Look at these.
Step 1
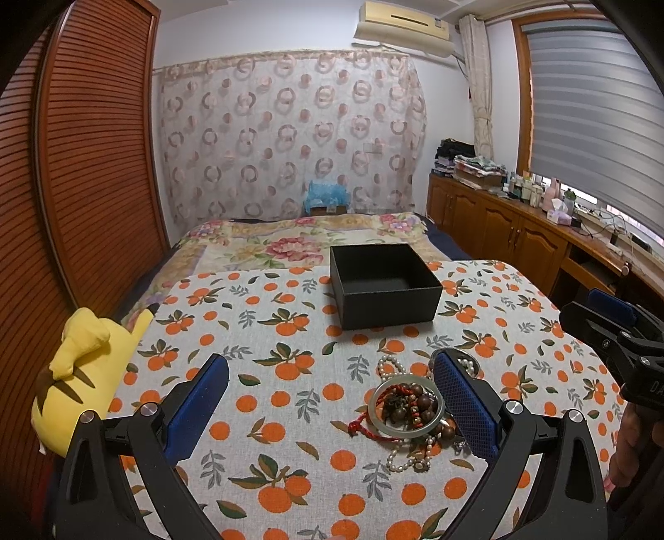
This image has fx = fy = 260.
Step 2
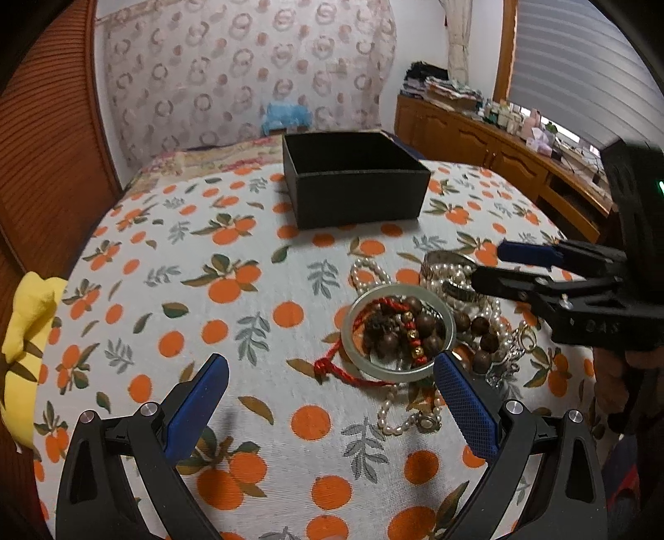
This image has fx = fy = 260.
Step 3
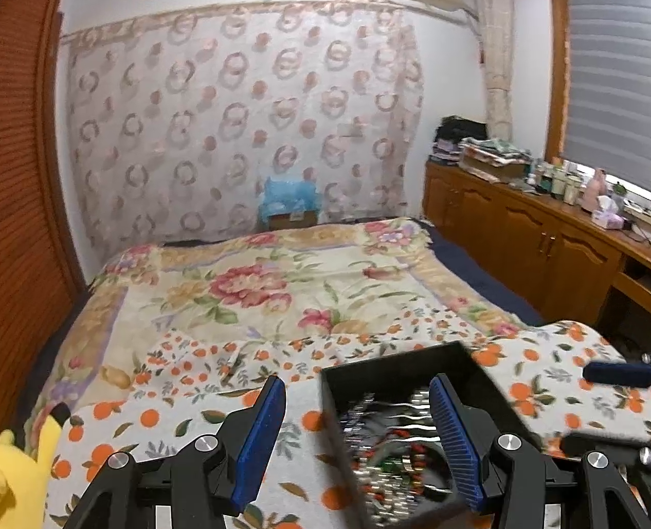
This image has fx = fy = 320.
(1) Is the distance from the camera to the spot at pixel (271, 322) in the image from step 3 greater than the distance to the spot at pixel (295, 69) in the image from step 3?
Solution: no
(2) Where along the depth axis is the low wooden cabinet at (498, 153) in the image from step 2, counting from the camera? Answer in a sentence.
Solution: It's about 3.6 ft away.
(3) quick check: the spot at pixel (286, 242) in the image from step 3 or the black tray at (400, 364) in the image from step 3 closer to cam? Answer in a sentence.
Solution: The closer one is the black tray at (400, 364) in the image from step 3.
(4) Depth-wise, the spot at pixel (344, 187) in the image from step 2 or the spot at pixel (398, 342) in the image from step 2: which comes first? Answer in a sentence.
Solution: The spot at pixel (398, 342) in the image from step 2 is the nearer one.
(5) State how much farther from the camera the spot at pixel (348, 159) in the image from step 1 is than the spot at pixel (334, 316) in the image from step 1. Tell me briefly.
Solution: 5.5 ft, approximately.
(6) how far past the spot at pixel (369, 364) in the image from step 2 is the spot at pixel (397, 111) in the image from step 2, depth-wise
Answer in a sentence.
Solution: The spot at pixel (397, 111) in the image from step 2 is farther by 5.7 ft.
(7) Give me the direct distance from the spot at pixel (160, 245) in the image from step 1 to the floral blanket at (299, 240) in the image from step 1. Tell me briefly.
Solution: Straight line: 2.4 ft.
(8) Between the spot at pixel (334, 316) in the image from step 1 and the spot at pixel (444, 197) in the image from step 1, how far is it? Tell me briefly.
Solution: Close to 6.9 ft.
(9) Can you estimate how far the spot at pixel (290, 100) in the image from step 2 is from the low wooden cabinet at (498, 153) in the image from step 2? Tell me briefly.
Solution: About 5.1 ft.
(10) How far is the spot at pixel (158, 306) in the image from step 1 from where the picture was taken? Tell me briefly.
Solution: Somewhere near 2.2 ft.
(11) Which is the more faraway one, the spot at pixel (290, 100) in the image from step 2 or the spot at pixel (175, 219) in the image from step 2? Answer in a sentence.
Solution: The spot at pixel (290, 100) in the image from step 2 sits farther back.
